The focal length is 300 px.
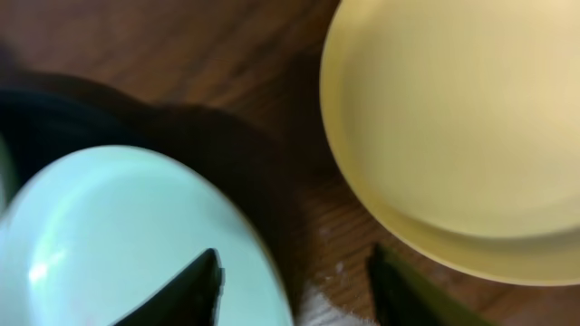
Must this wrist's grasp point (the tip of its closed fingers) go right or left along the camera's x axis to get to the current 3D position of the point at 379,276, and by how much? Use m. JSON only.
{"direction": "right", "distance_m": 0.027}

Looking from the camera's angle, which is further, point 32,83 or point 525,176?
point 32,83

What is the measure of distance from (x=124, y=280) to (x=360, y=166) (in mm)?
153

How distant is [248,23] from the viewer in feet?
0.581

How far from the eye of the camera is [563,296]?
0.144 meters

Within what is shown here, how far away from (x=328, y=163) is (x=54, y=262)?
177 mm

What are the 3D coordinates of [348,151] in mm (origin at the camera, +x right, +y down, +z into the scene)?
(32, -5, 155)

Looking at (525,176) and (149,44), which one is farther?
(149,44)

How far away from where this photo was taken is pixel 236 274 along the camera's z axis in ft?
0.534

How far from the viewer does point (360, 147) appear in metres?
0.155

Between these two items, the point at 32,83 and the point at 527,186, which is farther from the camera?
the point at 32,83

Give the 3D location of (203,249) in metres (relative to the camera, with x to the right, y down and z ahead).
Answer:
(-0.048, 0.050, 0.166)

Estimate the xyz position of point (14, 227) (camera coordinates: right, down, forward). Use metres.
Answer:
(-0.155, 0.038, 0.166)

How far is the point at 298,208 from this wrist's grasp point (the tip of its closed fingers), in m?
0.072

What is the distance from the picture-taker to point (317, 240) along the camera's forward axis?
0.536 ft

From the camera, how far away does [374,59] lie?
0.157 meters

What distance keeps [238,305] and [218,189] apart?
0.065m

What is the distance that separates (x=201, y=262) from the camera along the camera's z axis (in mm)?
82

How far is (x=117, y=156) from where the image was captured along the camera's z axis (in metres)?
0.161

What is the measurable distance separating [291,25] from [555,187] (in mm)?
162

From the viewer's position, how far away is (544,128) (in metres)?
0.144

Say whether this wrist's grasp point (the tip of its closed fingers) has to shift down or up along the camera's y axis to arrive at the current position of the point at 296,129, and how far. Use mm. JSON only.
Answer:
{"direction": "up", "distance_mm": 53}

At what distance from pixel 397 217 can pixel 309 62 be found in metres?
0.099

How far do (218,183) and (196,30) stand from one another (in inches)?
3.81

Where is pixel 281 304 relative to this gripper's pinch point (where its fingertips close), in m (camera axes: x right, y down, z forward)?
(-0.003, 0.042, 0.062)
